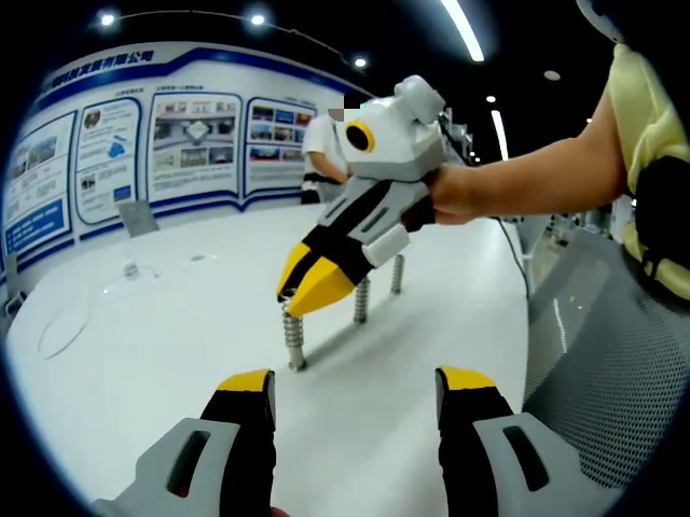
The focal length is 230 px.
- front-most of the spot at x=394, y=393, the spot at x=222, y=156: the spot at x=394, y=393
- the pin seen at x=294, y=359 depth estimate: 18.1 cm
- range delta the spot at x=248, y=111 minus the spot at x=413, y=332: 152.7 cm
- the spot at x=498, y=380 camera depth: 16.6 cm
